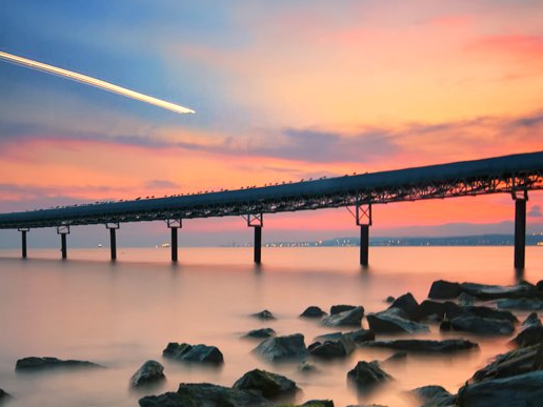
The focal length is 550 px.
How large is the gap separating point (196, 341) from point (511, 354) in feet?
45.6

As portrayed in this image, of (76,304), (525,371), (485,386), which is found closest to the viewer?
(485,386)

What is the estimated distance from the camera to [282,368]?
13.2 metres

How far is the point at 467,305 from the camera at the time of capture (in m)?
22.3

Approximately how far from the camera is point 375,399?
34.9ft

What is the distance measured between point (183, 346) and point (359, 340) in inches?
193

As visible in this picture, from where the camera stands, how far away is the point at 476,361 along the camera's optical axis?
13851 millimetres

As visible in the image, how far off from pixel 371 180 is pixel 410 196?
4.20 m

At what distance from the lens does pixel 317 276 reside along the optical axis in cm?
5285

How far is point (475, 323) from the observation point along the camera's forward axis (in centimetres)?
1754

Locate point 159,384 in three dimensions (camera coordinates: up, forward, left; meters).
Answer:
(-4.06, 11.83, 2.50)

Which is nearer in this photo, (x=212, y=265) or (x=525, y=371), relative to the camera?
(x=525, y=371)

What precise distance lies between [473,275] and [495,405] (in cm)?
5128

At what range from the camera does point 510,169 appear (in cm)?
4895

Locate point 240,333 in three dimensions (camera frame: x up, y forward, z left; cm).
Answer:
(-495, 2050, 119)

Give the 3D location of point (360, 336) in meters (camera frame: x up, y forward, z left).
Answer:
(-3.75, 15.72, -2.45)

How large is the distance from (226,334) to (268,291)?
17.1 meters

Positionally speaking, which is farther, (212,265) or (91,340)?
(212,265)

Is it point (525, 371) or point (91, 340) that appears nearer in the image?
point (525, 371)

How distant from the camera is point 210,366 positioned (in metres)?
13.7

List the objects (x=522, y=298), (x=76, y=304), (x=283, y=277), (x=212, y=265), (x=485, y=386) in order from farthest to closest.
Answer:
(x=212, y=265) > (x=283, y=277) > (x=76, y=304) > (x=522, y=298) > (x=485, y=386)

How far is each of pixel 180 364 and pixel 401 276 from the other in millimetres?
40554

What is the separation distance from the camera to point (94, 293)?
122 feet
